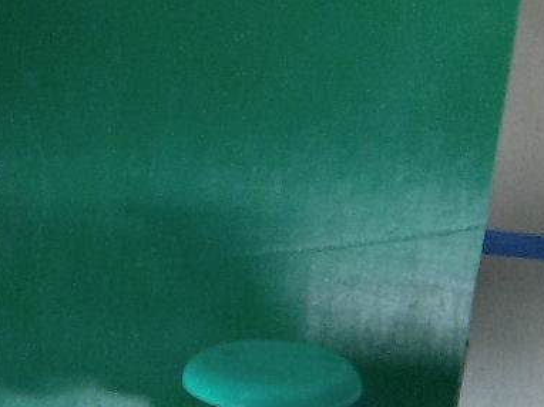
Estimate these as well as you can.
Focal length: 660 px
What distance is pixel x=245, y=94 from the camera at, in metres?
0.177 metres
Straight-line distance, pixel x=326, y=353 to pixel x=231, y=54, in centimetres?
8.2 centimetres
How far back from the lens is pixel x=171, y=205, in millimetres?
176 millimetres
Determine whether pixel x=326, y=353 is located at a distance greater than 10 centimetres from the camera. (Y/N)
Y
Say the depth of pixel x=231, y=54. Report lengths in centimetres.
17.6 centimetres
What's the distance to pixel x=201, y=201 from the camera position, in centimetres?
17.7 centimetres
